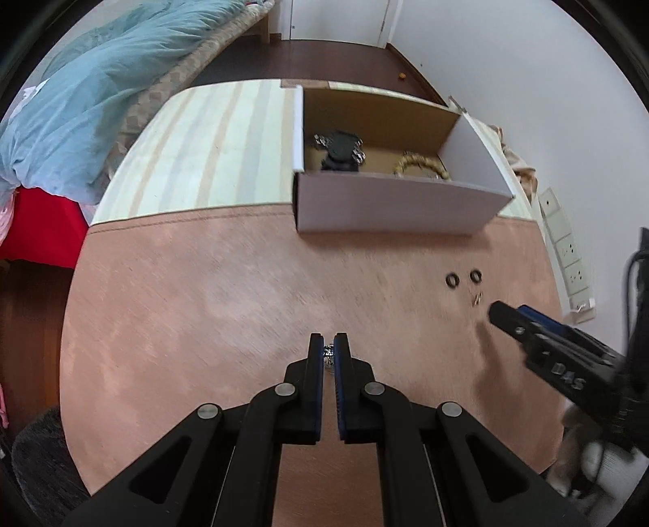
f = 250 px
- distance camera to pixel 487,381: 17.0 cm.
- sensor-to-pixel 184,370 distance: 15.0 cm.
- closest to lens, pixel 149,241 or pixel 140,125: Pixel 149,241.
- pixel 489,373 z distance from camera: 17.3 cm.
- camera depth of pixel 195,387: 14.7 cm.
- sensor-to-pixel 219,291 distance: 17.5 cm.
